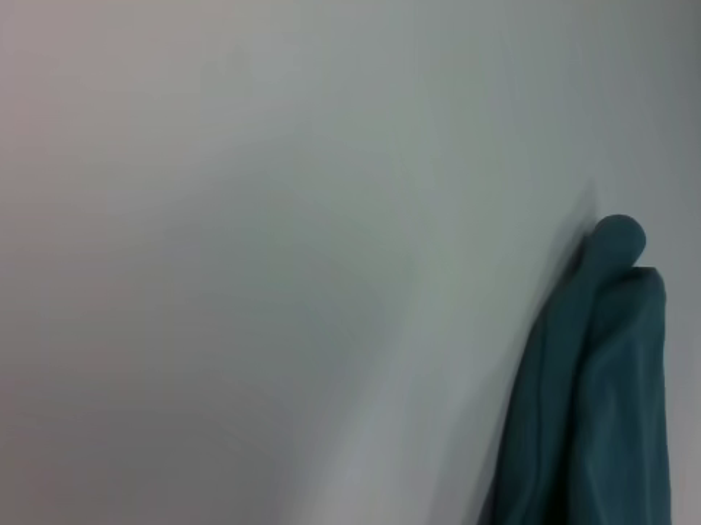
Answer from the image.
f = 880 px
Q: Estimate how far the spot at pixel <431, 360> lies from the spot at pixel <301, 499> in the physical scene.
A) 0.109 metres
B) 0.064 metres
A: B) 0.064 metres
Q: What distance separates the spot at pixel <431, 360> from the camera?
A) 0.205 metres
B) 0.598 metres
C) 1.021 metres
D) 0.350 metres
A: A) 0.205 metres
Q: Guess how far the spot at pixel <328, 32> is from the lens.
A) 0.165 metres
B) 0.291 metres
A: A) 0.165 metres
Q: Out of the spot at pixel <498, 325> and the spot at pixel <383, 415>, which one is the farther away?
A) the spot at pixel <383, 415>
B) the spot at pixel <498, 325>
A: B) the spot at pixel <498, 325>
